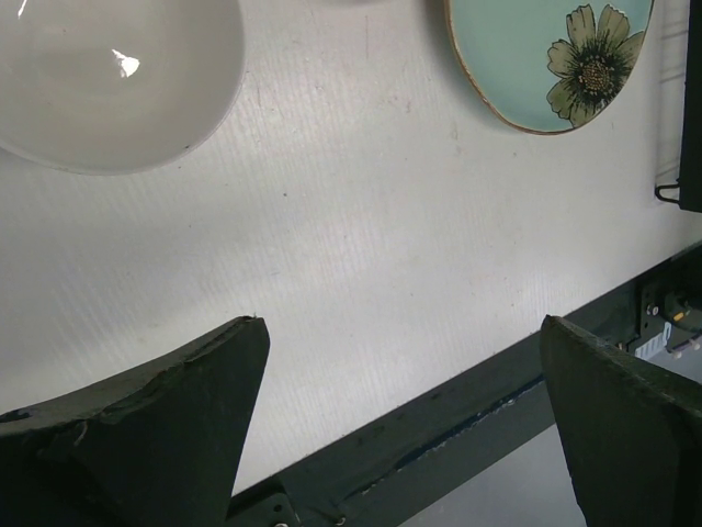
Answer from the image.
From the tips of the fingers, how far forward along the approach axis is the white bowl seen at <93, 82>?
(A) 3 inches
(B) 10 inches
(C) 5 inches
(C)
From the tips of the fingers, how far forward along the approach axis is the flower seen at <591, 60>?
(A) 11 inches
(B) 5 inches
(A)
Work out how far left or right the flower seen at <591, 60> is from the claw.
(A) 6 inches to the left
(B) 6 inches to the right
(B)
What's the sideways correction so the jaws line up with the white bowl seen at <93, 82>?
(A) 6 inches to the left
(B) 6 inches to the right
(A)
